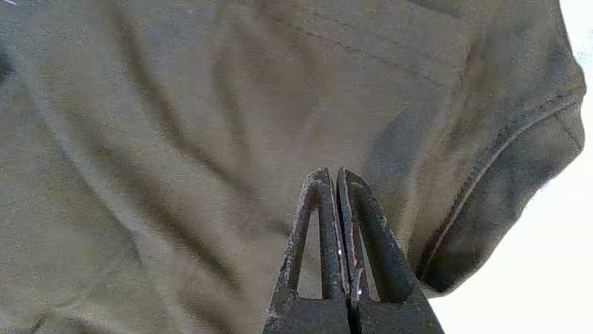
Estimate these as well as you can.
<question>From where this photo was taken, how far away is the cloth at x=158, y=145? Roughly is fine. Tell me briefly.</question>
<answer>Roughly 14 centimetres from the viewpoint.</answer>
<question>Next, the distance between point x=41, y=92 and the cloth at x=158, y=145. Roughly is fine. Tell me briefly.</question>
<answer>Just about 4 centimetres.</answer>
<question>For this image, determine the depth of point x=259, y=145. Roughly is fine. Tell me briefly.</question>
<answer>Around 15 centimetres.</answer>
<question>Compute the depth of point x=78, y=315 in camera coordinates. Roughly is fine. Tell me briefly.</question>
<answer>15 centimetres, roughly.</answer>
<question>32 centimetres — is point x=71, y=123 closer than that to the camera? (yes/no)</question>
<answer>yes</answer>
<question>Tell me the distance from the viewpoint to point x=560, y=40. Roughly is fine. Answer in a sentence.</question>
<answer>It's roughly 14 centimetres from the lens.</answer>
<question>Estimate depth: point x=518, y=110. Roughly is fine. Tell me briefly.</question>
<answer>Looks like 15 centimetres.</answer>
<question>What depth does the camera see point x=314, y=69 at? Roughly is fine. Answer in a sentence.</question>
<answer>Its depth is about 14 centimetres.</answer>
